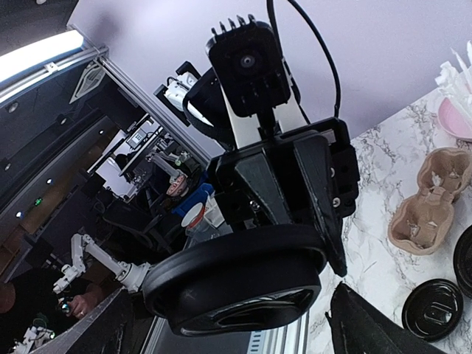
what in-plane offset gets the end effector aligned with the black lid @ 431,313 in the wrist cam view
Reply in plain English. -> Before approaching the black lid @ 431,313, the arm must first move 270 mm to the right and 180 mm down.
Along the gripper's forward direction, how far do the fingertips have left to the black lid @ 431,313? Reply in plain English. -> The along-axis distance from the fingertips to the black lid @ 431,313 works out to 63 mm.
